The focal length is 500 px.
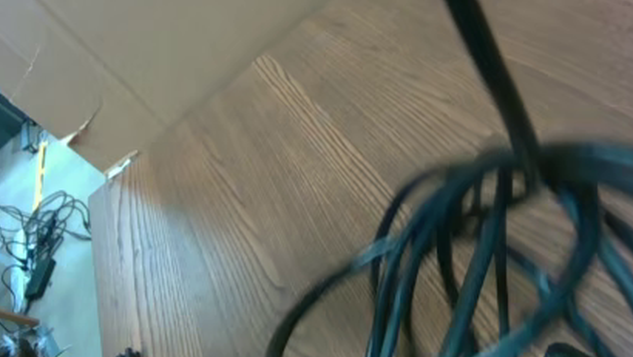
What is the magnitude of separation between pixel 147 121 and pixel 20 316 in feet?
6.094

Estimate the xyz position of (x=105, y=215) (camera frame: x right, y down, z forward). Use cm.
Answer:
(-36.0, 6.3, 84.0)

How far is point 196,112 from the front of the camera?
89.0 cm

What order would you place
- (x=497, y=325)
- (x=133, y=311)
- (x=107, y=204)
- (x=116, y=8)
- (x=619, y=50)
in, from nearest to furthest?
(x=497, y=325), (x=619, y=50), (x=133, y=311), (x=116, y=8), (x=107, y=204)

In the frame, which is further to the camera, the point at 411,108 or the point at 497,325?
the point at 411,108

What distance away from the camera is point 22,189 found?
3264 mm

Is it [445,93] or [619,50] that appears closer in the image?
[619,50]

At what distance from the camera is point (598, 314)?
39.5cm

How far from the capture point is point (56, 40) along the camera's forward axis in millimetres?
753

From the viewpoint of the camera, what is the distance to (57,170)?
10.356 ft

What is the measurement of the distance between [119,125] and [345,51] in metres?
0.412

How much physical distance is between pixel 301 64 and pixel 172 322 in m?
0.444

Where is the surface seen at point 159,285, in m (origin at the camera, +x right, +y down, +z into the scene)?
(-0.212, 0.144, 0.666)

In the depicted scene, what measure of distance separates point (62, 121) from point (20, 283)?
2.061 metres

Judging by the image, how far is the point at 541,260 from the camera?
441mm

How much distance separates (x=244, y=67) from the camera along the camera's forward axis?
2.963ft

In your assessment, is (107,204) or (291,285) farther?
(107,204)

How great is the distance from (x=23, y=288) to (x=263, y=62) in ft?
7.216

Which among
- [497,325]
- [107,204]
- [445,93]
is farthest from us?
[107,204]

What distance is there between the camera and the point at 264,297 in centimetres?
56.5

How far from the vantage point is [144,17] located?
2.592ft

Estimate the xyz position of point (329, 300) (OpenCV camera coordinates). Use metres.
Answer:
(0.013, 0.127, 0.521)

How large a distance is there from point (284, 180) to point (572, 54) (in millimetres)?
366
